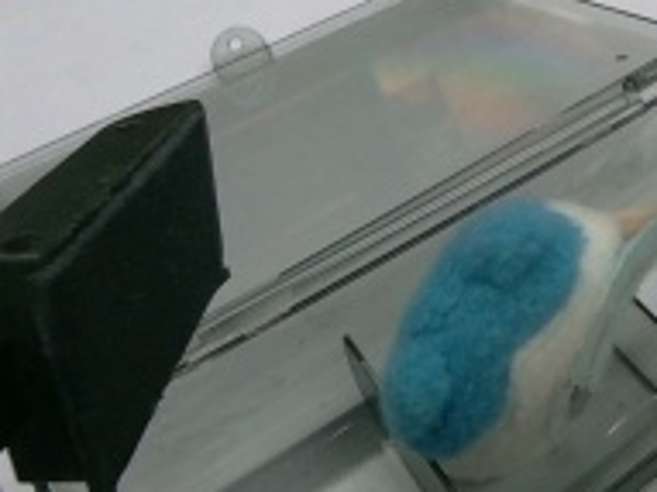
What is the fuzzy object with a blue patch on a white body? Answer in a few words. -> A small soft toy
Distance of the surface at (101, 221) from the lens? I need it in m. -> 0.083
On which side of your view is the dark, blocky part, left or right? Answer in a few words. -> On the left
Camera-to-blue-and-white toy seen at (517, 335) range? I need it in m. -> 0.140
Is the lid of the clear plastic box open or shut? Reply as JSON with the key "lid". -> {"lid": "open"}
